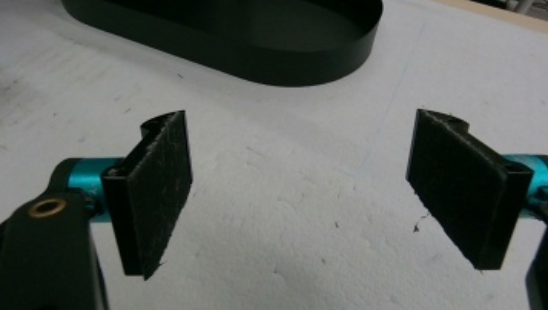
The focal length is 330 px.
### In this photo, does pixel [290, 126] lie less than 9 centimeters from the point the shot was taken from? Return a boolean.
false

### For this image, determine the depth of pixel [283, 143].
Close to 20.3 centimeters.

### depth from camera for pixel [195, 5]
It's 30.4 centimeters away.

### If I'm looking through this camera, how far away is pixel [467, 264]?
Looks like 16.1 centimeters.

### Quick one: pixel [290, 214] or pixel [51, 235], which is farther out from the camera?
Pixel [290, 214] is deeper.

